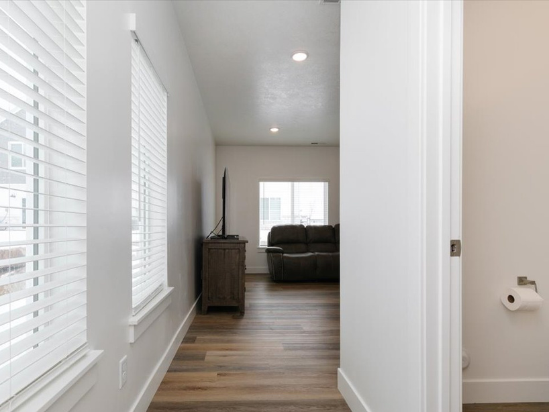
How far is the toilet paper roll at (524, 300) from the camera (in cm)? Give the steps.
Endpoints: (501, 299), (543, 299)
Real size ≈ 21.5 cm
Size in pixels = 543 − 501 = 42 px
Focal length ≈ 330 px
Distance = focal length × real size / size in pixels = 330 × 21.5 / 42 = 168.9 cm
